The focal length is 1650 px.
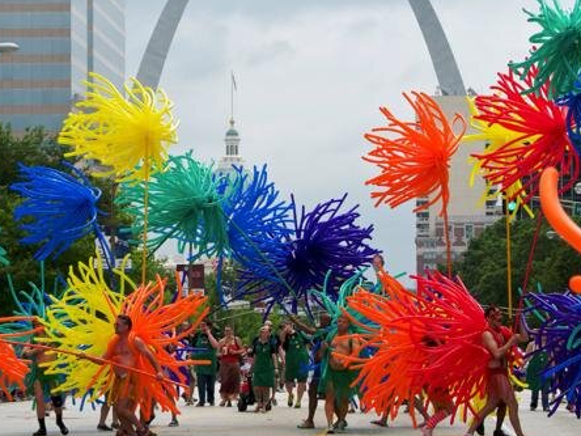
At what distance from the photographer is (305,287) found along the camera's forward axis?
27.2 metres

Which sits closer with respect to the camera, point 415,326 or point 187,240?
point 415,326

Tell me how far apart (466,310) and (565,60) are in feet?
11.9

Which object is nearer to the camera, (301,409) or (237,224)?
(237,224)

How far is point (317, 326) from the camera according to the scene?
2654cm

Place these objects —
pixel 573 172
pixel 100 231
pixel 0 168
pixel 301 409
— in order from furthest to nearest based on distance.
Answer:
pixel 0 168 → pixel 301 409 → pixel 100 231 → pixel 573 172

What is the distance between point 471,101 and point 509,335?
3162mm

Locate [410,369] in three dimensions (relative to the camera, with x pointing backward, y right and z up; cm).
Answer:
(-2160, 155, -197)

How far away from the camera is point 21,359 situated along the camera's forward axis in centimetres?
2456

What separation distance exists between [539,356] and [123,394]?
7190 mm

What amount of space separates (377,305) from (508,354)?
7.10 feet

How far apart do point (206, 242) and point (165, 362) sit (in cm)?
417

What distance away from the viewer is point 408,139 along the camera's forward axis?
24973 mm

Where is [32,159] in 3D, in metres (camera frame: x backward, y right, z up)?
(-65.09, -10.26, 2.33)

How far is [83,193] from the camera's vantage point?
82.7 ft

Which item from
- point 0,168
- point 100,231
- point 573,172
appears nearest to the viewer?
point 573,172

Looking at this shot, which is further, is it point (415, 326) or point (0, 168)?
point (0, 168)

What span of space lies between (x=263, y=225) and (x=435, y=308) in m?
5.67

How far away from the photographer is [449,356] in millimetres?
21056

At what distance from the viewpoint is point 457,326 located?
21.1 m

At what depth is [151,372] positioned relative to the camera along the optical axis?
21.4m

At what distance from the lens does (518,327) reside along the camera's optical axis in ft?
73.4

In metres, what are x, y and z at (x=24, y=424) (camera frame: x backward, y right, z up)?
(-28.01, -4.53, -3.52)
